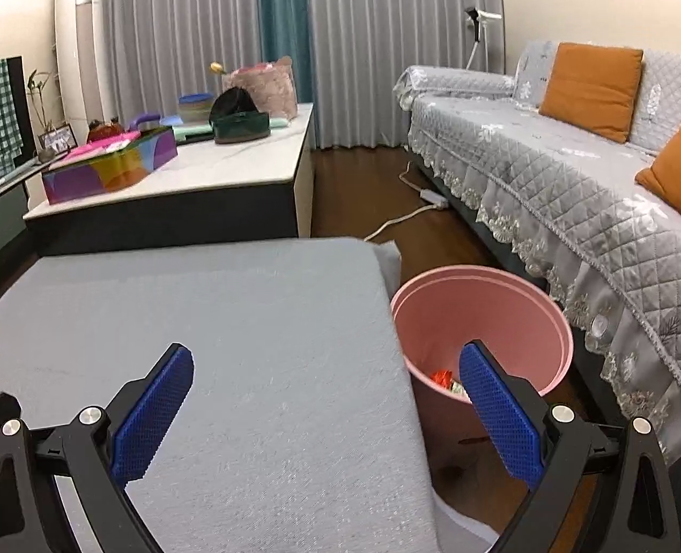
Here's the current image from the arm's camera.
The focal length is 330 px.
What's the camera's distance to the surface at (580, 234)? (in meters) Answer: 0.499 meters.
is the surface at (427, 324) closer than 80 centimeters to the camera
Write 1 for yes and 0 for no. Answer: 1
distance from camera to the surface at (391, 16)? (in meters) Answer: 1.706 meters.
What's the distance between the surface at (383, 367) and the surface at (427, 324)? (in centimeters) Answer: 22.5 centimeters.
